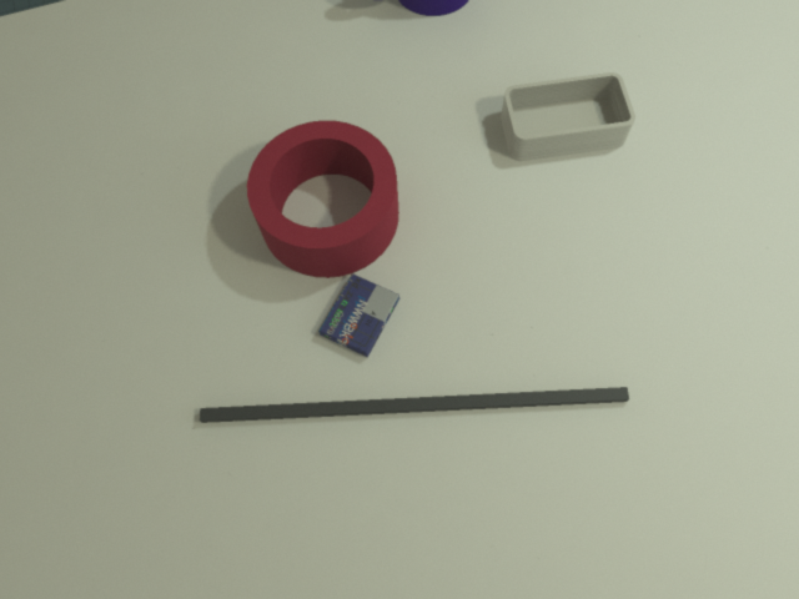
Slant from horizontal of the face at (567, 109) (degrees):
2
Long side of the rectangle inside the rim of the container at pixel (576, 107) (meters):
0.09
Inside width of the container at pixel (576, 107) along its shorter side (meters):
0.05
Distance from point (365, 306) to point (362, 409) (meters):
0.08
